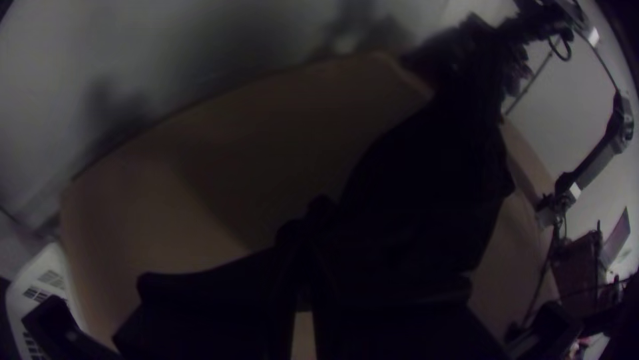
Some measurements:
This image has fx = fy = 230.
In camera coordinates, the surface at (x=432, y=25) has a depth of 76.7 centimetres.
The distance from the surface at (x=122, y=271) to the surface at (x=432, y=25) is 135.8 centimetres.
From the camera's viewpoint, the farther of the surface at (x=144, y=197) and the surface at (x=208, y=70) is the surface at (x=208, y=70).
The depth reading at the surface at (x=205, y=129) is 37.5 centimetres.
